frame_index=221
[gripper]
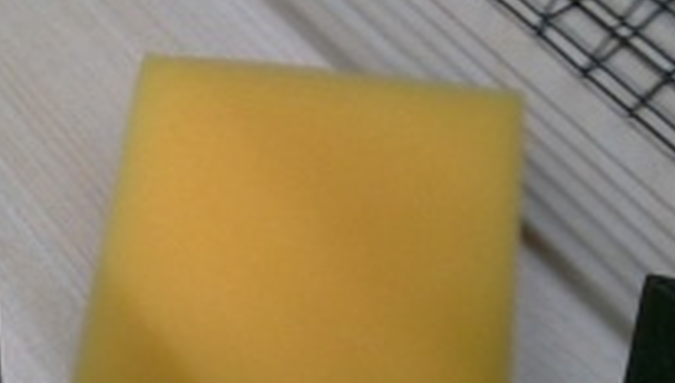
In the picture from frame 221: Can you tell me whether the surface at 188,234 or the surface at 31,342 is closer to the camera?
The surface at 188,234
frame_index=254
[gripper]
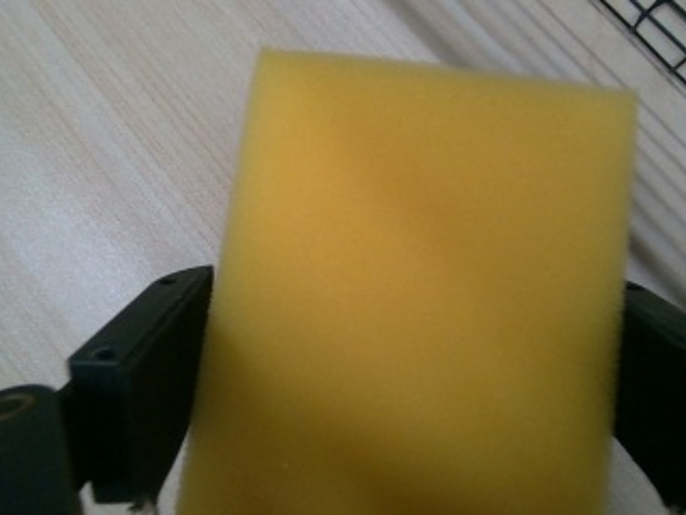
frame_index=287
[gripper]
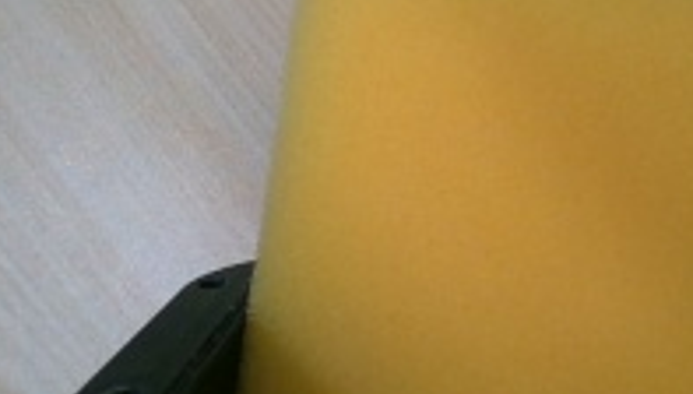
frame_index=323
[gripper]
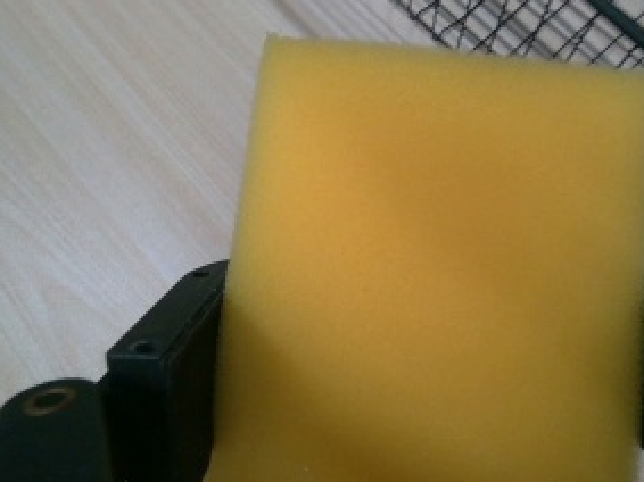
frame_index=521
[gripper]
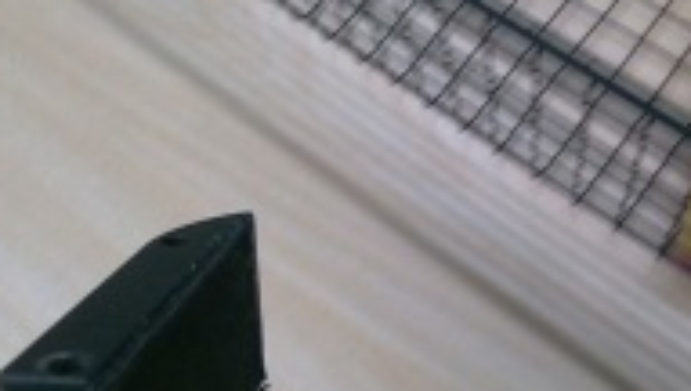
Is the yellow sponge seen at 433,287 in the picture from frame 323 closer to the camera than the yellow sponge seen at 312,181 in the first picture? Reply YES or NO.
YES
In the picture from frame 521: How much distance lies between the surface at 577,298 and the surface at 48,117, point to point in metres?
0.171 metres
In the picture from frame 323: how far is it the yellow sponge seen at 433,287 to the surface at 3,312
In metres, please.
0.205 metres
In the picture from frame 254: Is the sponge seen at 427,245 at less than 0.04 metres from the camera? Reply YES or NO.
NO
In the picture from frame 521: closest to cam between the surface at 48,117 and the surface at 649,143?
The surface at 649,143
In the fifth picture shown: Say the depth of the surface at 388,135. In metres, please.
0.236 metres
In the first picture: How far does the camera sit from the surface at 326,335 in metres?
0.115 metres
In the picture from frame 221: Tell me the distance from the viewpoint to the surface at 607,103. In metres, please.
0.166 metres
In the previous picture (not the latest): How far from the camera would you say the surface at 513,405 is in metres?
0.067 metres
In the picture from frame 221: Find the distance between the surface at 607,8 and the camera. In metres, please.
0.173 metres
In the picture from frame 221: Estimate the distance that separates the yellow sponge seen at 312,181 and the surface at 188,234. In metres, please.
0.023 metres
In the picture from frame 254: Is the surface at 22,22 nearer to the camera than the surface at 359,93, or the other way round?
The surface at 359,93
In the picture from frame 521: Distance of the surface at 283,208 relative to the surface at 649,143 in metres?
0.108 metres
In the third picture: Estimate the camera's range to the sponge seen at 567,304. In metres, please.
0.068 metres
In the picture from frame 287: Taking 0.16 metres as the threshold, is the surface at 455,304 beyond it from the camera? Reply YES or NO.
NO
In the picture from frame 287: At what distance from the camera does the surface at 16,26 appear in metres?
0.178 metres
